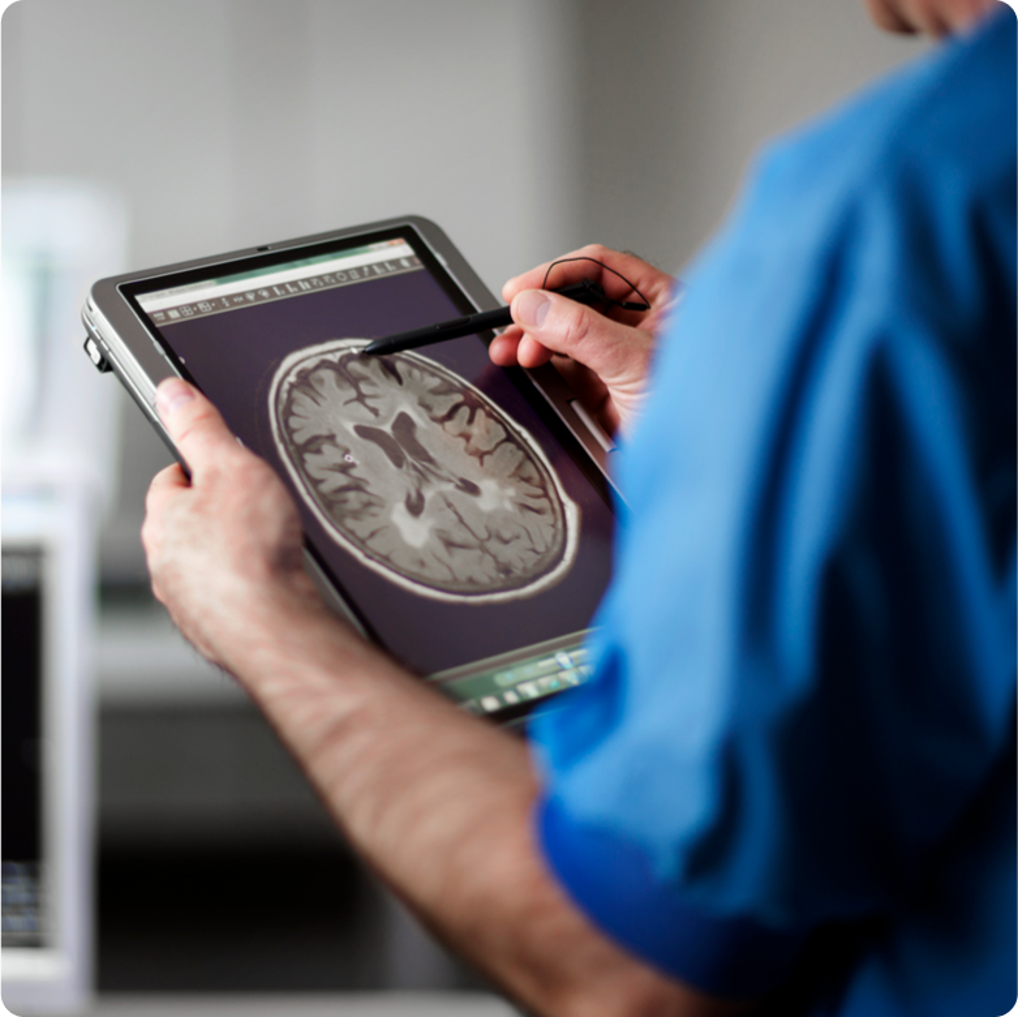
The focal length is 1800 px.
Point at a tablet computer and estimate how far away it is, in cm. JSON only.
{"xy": [391, 447], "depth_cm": 82.9}
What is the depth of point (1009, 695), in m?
0.556
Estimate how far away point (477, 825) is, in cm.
62.4
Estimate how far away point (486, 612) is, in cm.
78.5
